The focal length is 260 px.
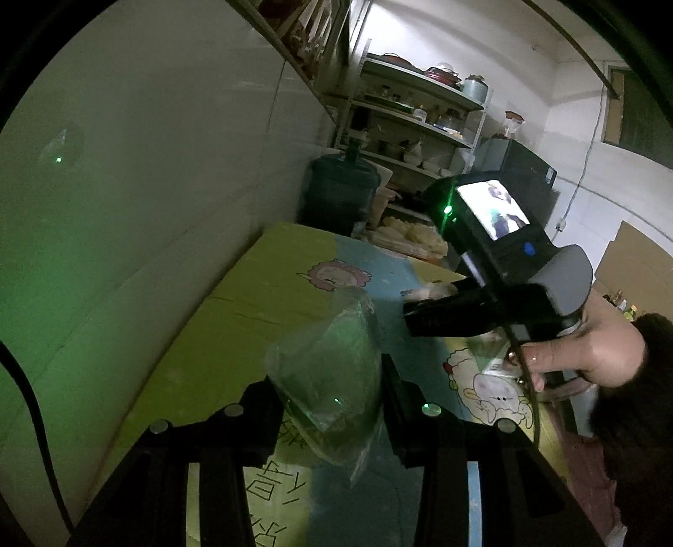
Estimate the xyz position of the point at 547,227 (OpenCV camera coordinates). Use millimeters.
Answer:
(1862, -577, 1634)

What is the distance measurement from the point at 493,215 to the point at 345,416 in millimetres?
148

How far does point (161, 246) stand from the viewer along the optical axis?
14.2 cm

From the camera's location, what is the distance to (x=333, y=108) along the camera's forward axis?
113.2 cm

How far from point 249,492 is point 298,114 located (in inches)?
21.63

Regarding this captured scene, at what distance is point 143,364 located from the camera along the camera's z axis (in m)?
0.136

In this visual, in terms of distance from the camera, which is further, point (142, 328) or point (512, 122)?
point (512, 122)

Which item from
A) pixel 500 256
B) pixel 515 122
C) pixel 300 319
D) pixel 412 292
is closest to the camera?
pixel 500 256

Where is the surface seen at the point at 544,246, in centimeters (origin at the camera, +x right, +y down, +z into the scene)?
(14.8, -3.3, 13.4)

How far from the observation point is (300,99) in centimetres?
37.7

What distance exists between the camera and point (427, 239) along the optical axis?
1222 mm

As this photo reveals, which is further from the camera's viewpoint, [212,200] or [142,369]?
[212,200]

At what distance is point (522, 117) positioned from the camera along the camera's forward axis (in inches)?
60.02

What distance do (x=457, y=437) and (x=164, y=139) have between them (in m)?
0.194

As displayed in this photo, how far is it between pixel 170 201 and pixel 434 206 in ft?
0.572

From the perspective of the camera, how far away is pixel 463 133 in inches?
65.31

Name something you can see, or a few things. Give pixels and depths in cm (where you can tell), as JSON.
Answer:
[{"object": "blue water jug", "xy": [341, 194]}, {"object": "play mat", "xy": [253, 295], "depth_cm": 24.7}, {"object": "white wall", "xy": [147, 168], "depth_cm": 10.3}, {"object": "clear plastic bag", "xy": [328, 366]}]

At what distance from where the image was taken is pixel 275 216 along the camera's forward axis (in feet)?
1.641
